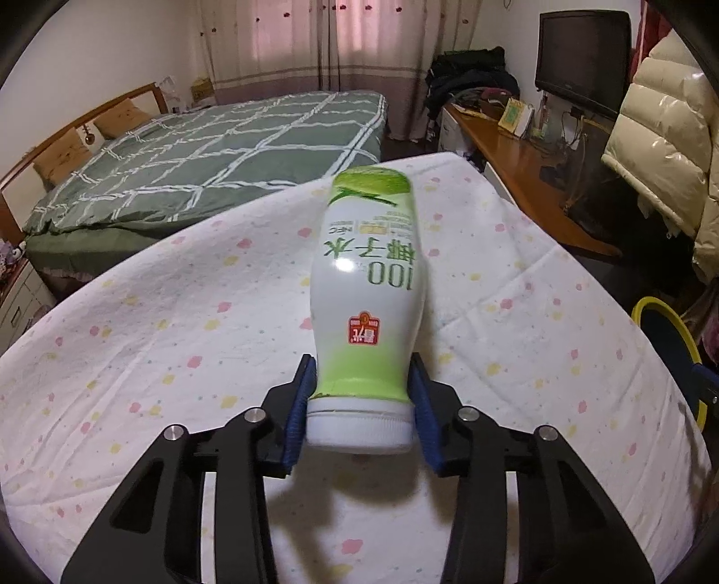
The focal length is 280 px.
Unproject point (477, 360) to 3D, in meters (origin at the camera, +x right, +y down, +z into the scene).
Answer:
(0.063, 0.034, 0.133)

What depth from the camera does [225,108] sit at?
1.558 m

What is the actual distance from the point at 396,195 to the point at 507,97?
1.943 metres

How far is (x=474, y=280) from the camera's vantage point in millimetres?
168

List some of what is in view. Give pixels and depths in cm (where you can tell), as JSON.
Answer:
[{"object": "green checked cover", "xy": [215, 143], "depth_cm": 93.0}, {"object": "TV", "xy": [584, 59]}, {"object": "bin", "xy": [664, 341]}]

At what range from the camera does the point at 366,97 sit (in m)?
1.431

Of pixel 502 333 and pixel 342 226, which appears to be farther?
pixel 502 333

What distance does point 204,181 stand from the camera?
2.162 feet

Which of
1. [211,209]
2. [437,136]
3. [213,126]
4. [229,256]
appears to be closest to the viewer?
[229,256]

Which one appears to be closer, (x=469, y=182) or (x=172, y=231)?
(x=469, y=182)

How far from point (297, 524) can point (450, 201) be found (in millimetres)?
237

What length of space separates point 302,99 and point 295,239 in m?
1.809

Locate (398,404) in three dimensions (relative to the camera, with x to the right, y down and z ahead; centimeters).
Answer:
(1.3, 3.5, 8.4)

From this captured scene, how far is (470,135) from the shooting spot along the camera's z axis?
3.388ft

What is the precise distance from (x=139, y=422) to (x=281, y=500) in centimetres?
8.7

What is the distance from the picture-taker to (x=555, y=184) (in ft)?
2.287

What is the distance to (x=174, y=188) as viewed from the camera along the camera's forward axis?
2.137 feet

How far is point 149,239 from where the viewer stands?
0.569 m
